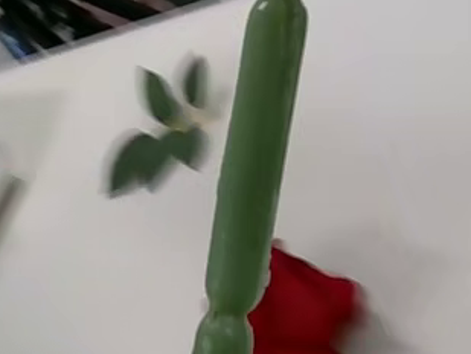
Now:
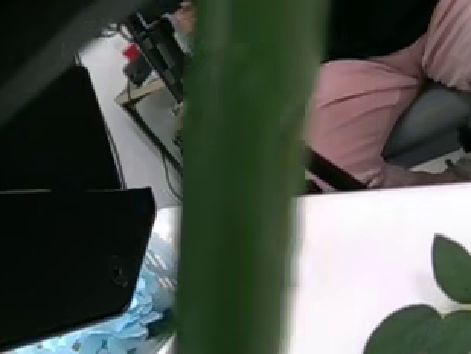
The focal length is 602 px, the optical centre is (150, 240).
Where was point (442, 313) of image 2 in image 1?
[157, 137]
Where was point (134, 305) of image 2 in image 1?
out of view
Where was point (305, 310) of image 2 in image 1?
[76, 154]
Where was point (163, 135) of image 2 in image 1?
out of view
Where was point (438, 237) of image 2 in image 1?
[146, 72]
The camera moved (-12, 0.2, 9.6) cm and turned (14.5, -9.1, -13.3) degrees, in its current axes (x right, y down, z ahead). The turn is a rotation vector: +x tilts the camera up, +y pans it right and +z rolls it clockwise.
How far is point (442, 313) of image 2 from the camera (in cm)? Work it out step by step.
In image 1: (157, 137)
Lens distortion: small
Without the rotation = (157, 137) rotated by (-14.5, 9.1, 13.3) degrees = (259, 305)
Parallax in x = 259 - 442 = -183 px
Pixels from centre = 259 - 150 = 109 px
Depth = (focal length * move right - pixels from centre * move ahead) / parallax = (602 * (-12) - 109 * 9.6) / (-183) = (-7224 - 1046.4) / (-183) = -8270.4 / (-183) = 45.2 cm
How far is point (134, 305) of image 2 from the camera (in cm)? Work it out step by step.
In image 1: out of view, so can't triangulate
Depth by eye ≈ 65.4 cm
